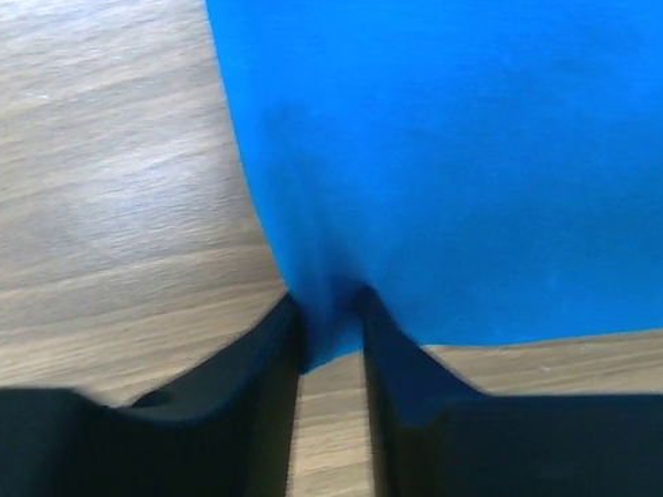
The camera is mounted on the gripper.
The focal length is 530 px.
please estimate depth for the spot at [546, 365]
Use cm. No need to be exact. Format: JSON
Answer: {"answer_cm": 17}
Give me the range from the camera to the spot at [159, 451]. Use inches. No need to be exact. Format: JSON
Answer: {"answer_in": 2}
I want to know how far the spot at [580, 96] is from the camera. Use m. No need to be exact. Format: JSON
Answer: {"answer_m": 0.12}
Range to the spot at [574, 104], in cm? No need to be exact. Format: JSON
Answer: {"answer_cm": 12}
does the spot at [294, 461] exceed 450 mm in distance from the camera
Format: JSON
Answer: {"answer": false}
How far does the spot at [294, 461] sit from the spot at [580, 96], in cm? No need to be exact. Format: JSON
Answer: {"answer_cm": 15}
